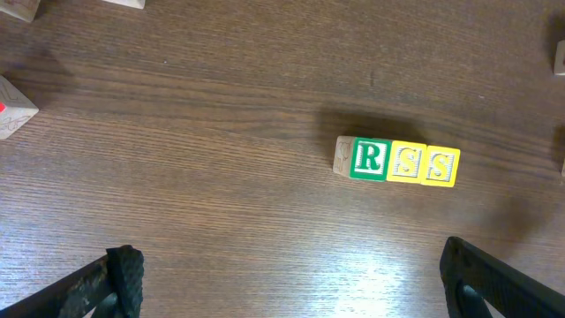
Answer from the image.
camera depth of the spot at x=129, y=147 (centimetres): 20.1
the spot at x=387, y=155 observed depth (centimetres): 20.9
estimated depth of the spot at x=32, y=50 (centimetres): 18.2
the spot at x=517, y=124 depth (centimetres): 26.9
the spot at x=188, y=30–the spot at x=296, y=132 distance (centimetres): 10.6
